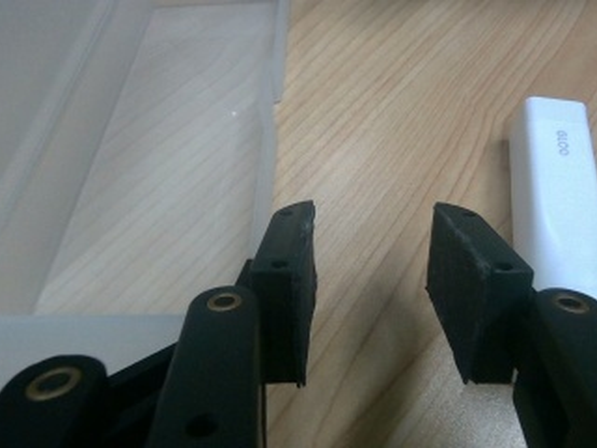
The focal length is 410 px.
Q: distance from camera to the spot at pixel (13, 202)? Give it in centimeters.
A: 15.3
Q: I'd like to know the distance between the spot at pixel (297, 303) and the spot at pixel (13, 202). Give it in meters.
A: 0.130
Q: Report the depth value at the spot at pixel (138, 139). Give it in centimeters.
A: 16.2
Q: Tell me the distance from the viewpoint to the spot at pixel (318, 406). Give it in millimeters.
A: 105
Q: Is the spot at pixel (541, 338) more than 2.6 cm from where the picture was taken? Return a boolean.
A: True
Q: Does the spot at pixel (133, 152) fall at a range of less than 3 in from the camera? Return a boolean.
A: False
